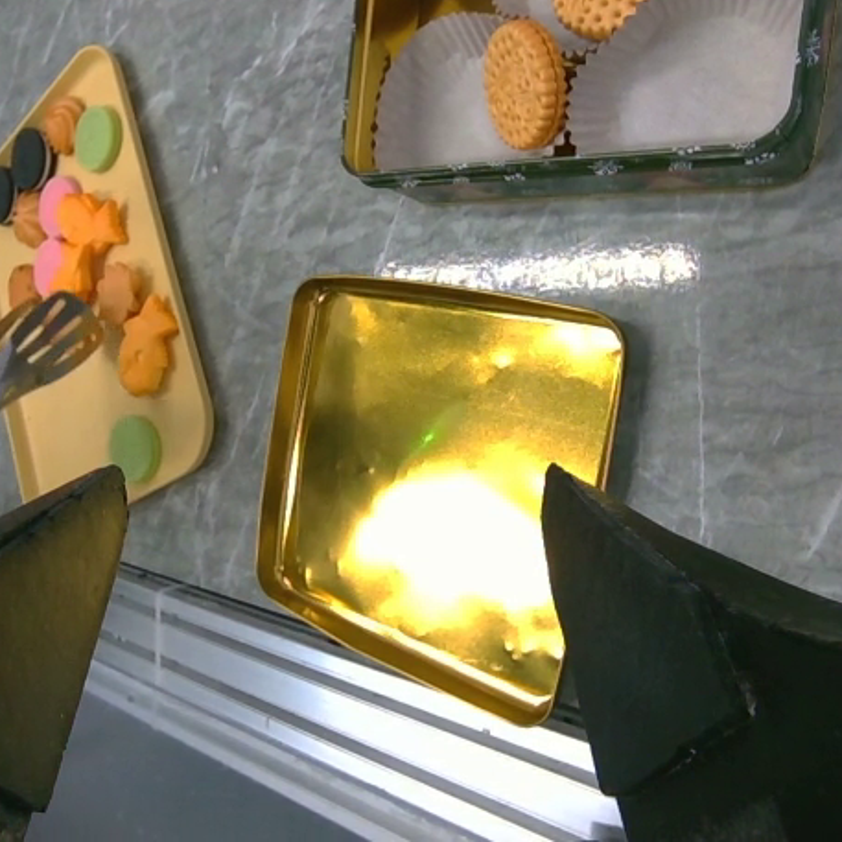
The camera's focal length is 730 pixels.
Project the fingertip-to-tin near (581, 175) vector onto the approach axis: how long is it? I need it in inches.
5.6 inches
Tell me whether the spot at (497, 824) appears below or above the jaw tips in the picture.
below
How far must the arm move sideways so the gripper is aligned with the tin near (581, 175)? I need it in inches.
3.3 inches right
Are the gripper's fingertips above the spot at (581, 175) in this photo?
no
